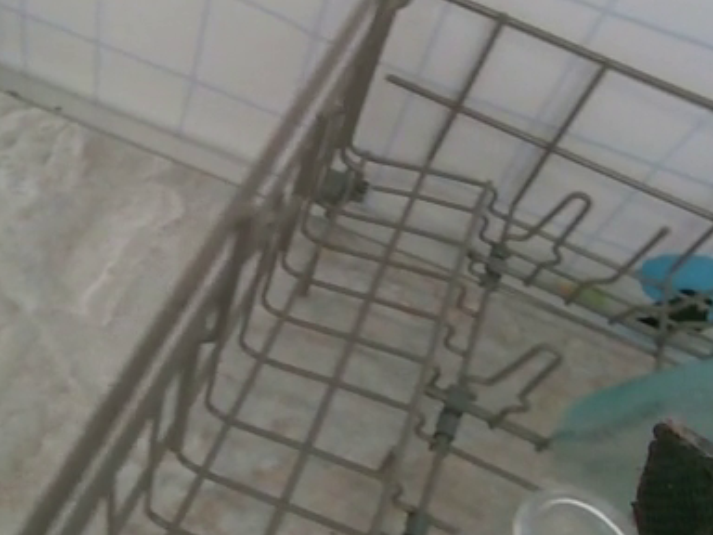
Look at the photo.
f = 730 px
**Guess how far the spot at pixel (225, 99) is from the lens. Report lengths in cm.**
49.9 centimetres

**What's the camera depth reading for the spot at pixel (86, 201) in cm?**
45.7 centimetres

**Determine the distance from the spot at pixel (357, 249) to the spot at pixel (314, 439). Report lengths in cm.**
13.8 centimetres

